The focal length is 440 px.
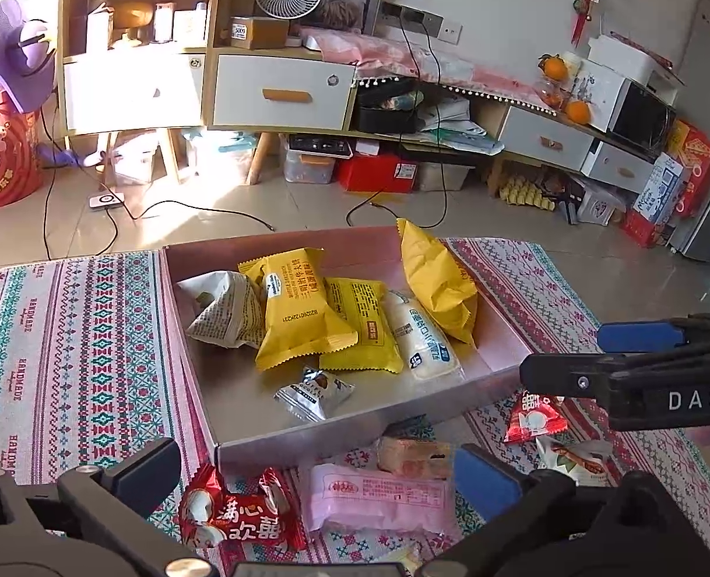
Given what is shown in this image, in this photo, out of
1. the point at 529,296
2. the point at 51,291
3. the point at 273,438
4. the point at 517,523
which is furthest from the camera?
the point at 529,296

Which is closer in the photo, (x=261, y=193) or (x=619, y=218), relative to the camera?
(x=261, y=193)

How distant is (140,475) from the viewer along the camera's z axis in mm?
99

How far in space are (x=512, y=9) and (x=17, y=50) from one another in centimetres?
160.0

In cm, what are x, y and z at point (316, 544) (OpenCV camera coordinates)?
(-2.0, 14.6, 21.8)

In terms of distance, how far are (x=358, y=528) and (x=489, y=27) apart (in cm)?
167.8

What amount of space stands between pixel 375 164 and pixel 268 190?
33.2cm

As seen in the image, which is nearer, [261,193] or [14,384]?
[14,384]

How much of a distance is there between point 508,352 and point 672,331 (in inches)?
6.35

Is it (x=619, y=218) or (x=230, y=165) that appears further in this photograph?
(x=619, y=218)

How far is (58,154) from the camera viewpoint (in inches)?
39.38

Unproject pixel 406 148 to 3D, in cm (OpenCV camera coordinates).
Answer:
(16.3, -43.4, 129.7)

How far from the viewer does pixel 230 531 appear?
191 mm

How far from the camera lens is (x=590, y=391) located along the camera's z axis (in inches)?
5.95

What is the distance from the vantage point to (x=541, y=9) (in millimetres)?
1338

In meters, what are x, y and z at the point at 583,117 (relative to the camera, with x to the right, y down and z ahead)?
(0.919, -0.708, 1.476)

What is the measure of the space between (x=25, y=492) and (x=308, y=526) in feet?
0.564

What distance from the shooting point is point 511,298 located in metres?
0.474

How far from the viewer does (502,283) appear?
492 millimetres

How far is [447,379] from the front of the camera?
327 millimetres

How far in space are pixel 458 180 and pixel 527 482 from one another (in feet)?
4.943

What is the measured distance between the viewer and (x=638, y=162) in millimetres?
1586

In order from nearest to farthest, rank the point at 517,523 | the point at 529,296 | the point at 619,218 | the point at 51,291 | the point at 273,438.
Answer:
1. the point at 517,523
2. the point at 273,438
3. the point at 51,291
4. the point at 529,296
5. the point at 619,218
